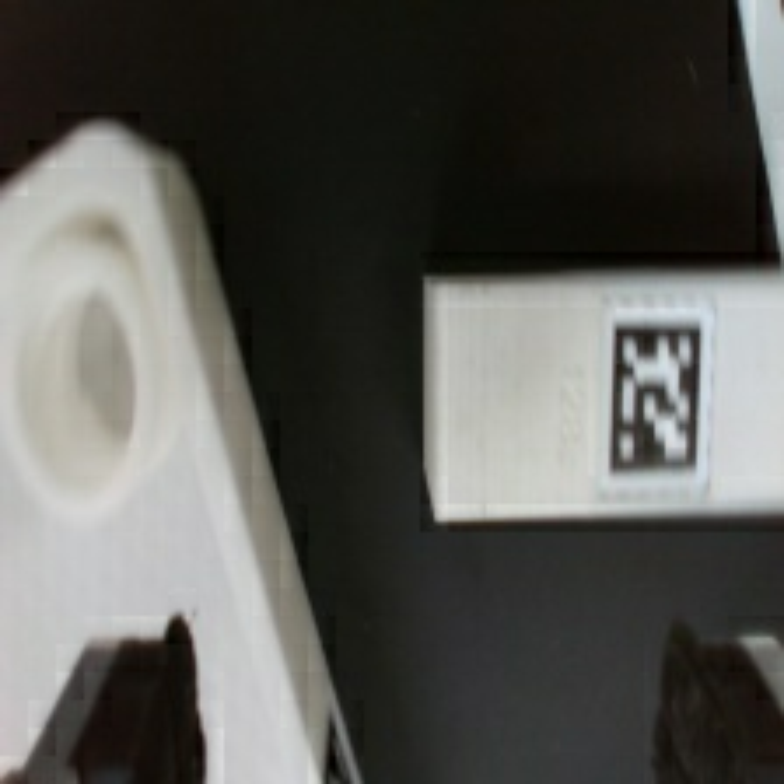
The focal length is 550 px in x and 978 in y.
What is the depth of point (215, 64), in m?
0.14
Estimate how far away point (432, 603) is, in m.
0.16
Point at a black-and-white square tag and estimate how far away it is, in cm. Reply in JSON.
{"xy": [659, 355], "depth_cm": 12.3}
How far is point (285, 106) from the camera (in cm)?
14.5
